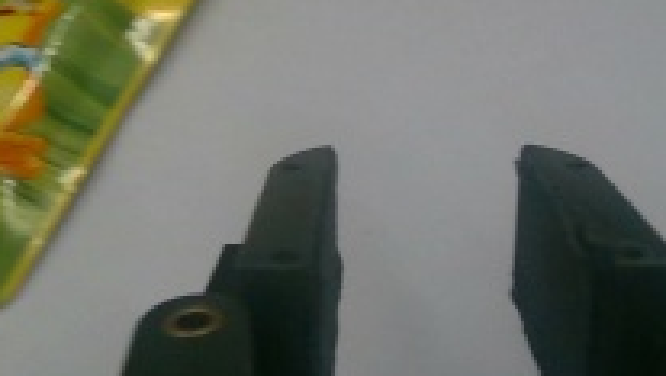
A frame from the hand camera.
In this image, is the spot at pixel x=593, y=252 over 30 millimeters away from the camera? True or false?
True.
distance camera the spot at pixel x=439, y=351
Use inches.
6.3 inches.
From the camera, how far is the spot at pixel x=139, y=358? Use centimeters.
6.8 centimeters.
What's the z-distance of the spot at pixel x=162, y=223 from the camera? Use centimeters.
18.2 centimeters.
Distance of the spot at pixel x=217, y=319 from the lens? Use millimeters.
73 millimeters.
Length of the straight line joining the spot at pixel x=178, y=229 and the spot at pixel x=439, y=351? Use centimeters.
7.2 centimeters.
